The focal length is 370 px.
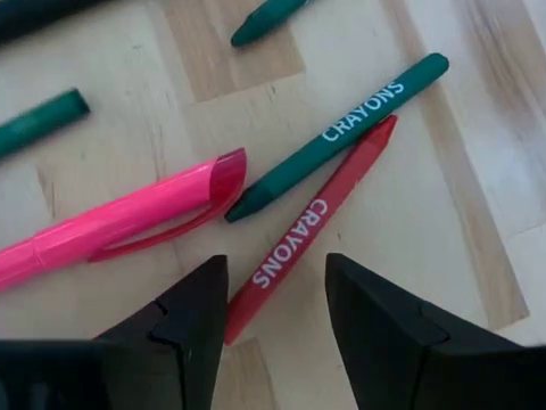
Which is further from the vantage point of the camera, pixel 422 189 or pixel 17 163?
pixel 422 189

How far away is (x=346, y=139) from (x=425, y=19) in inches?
2.23

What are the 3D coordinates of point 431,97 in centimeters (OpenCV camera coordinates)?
(5.4, -3.7, 12.9)

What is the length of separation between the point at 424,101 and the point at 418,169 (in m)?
0.024

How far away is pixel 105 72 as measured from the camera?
0.361ft

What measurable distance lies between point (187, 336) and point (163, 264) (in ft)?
0.163

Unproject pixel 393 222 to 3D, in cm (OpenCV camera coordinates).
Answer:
(3.8, 0.6, 12.1)

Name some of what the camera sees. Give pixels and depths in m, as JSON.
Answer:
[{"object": "green crayon", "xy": [341, 132], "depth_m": 0.115}, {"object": "red crayon", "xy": [309, 231], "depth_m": 0.112}, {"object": "pink pen", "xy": [61, 256], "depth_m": 0.096}]

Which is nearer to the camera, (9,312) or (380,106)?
(9,312)

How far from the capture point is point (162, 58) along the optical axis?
11.4cm

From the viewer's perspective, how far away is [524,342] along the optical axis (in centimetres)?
12.5

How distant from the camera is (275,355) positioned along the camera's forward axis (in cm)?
11.0

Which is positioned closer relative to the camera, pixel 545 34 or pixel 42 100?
pixel 42 100

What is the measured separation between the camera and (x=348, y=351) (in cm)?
9.0

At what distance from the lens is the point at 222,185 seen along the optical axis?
0.343 ft

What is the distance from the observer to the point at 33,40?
0.351 feet

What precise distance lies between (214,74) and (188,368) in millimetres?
88

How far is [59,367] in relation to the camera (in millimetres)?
33
